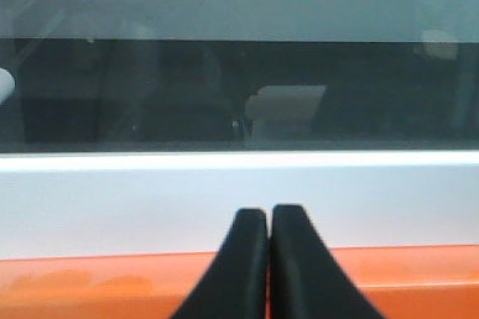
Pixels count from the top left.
From the fingertips, how would one move along the gripper's axes to arrive at the orange strip at (89,307) (millimeters)?

Using the gripper's own axes, the move from the fingertips to the orange strip at (89,307) is 57 millimeters left, 62 millimeters down and 56 millimeters forward.

